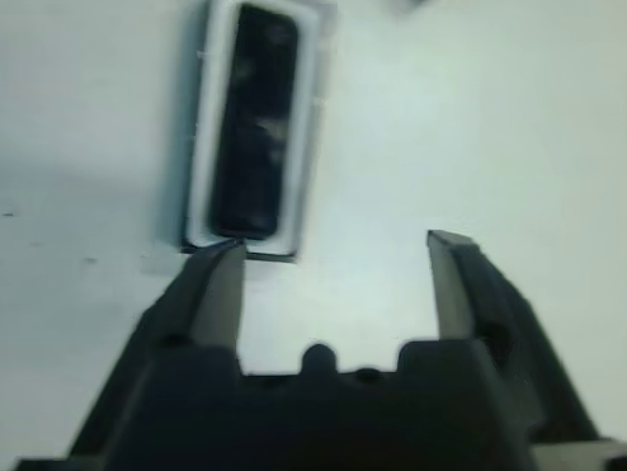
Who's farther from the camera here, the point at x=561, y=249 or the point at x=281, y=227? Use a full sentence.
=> Checking the point at x=561, y=249 against the point at x=281, y=227, the farther from the camera turns out to be the point at x=561, y=249.
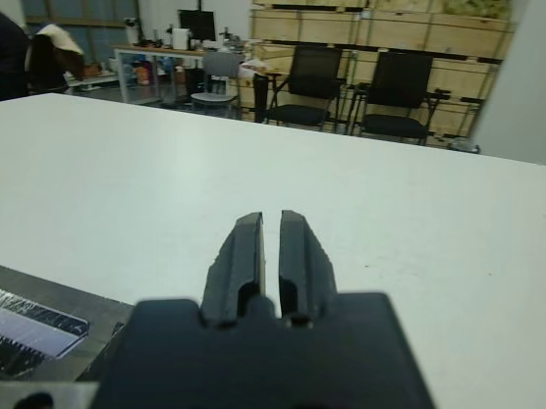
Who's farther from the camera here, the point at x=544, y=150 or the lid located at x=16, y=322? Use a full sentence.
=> Checking the point at x=544, y=150 against the lid located at x=16, y=322, the farther from the camera turns out to be the point at x=544, y=150.
